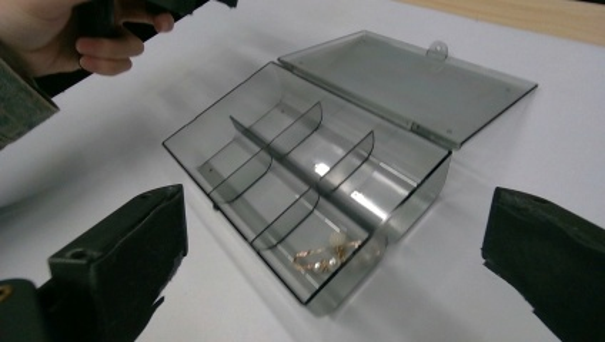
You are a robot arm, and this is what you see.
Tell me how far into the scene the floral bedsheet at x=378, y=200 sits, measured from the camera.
No floral bedsheet visible.
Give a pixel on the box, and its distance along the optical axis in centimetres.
x=421, y=191, 18.1 centimetres
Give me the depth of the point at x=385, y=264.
About 19.7 centimetres.
